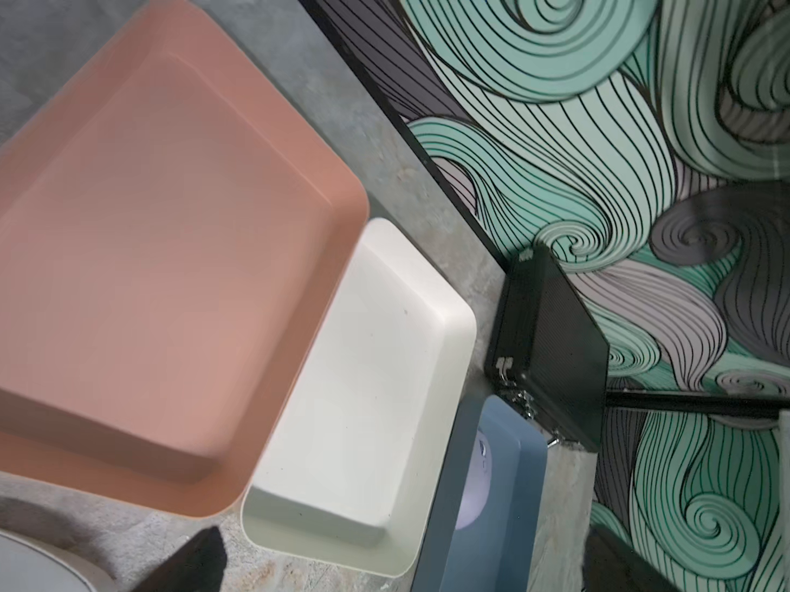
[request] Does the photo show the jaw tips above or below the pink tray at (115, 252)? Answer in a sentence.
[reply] In the photo, the jaw tips are below the pink tray at (115, 252).
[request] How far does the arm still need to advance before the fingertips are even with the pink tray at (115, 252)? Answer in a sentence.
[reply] Looking down the gripper's axis, the fingertips are behind the pink tray at (115, 252) by 16.5 centimeters.
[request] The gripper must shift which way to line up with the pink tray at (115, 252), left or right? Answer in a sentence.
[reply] To grasp the pink tray at (115, 252), the jaws have to slide left.
